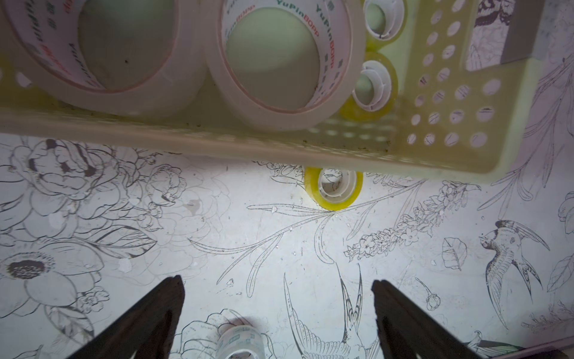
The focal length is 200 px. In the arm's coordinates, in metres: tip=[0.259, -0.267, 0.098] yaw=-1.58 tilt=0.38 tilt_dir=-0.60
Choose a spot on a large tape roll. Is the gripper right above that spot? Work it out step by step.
Large tape roll: at (333, 19)
Where the gripper would land: (257, 221)
Offset right in the picture ≈ 0.048 m
Offset up in the picture ≈ 0.138 m
Picture right, in the arm's axes = (cos(yaw), sin(yaw)) = (cos(-1.58), sin(-1.58)) = (-0.009, -1.000)
Picture up, in the arm's axes = (-sin(yaw), cos(yaw)) = (1.000, -0.009)
Move = offset right × picture right + offset up × picture up = 0.048 × (-0.009, -1.000) + 0.138 × (1.000, -0.009) = (0.138, -0.049) m
Goal = tip + move = (0.259, -0.267) + (0.138, -0.049) = (0.397, -0.316) m
Distance to move = √(0.138² + (-0.049)²) = 0.146 m
Lined up (within 0.02 m)? 0.146 ≥ 0.02, so no
